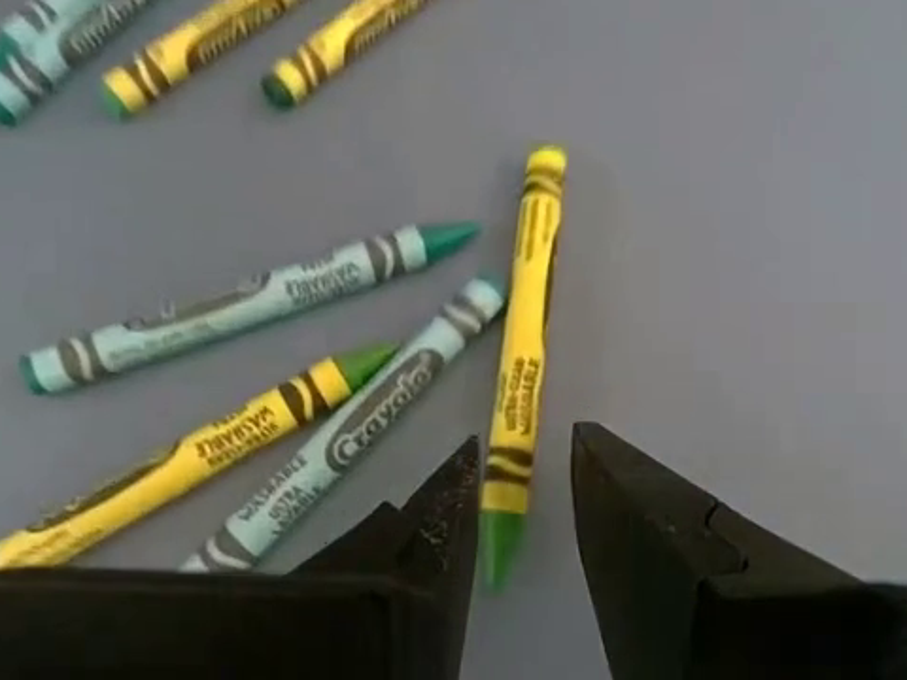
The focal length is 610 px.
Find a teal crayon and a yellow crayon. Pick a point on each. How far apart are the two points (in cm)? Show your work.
Teal crayon: at (290, 289), depth ≈ 12.3 cm
Yellow crayon: at (303, 397), depth ≈ 11.5 cm
Difference in the image plane ≈ 2.1 cm
Depth difference = 12.3 - 11.5 = 0.8 cm
Straight-line distance = sqrt(difference in the image plane^2 + depth difference^2) = sqrt(2.1^2 + 0.8^2) = 2.2 cm
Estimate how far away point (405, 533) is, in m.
0.064
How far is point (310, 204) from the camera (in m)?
0.134
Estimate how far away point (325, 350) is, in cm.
12.3
